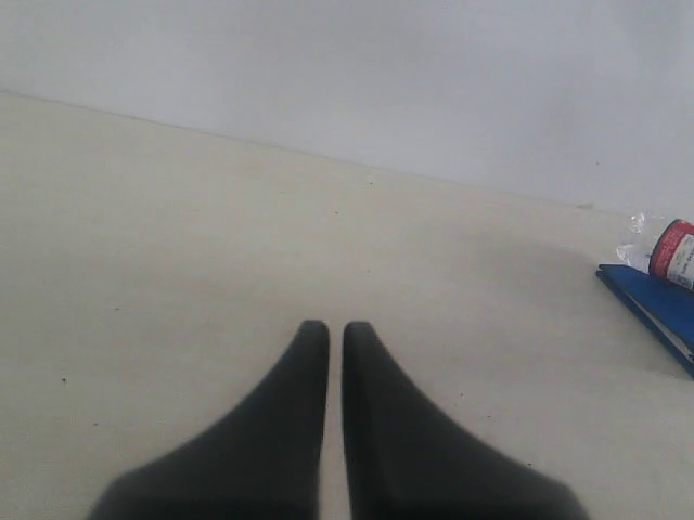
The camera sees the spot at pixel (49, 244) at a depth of 41 cm.
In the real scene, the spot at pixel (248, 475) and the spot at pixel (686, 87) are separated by 70 cm, point to point.
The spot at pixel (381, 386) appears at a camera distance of 9 cm.
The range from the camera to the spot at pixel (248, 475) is 6 cm.
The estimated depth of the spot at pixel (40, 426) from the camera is 29 cm.
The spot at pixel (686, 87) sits 60 cm from the camera.
